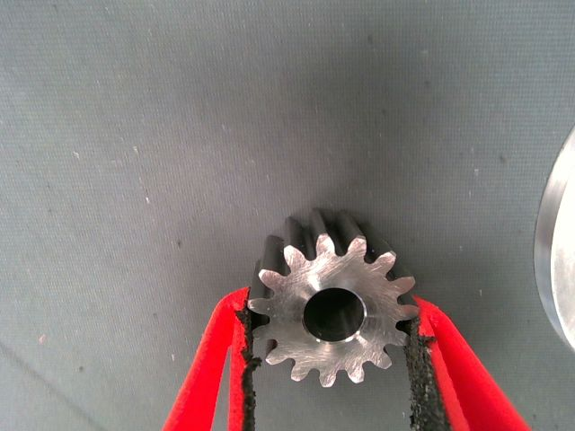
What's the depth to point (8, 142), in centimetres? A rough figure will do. about 10 centimetres
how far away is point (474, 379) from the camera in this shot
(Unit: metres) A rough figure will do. about 0.07 metres
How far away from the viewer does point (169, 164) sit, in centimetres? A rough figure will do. about 10 centimetres
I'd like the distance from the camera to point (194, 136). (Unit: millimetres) about 96 millimetres
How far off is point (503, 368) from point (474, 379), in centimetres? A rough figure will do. about 7 centimetres
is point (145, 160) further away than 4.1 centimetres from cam yes
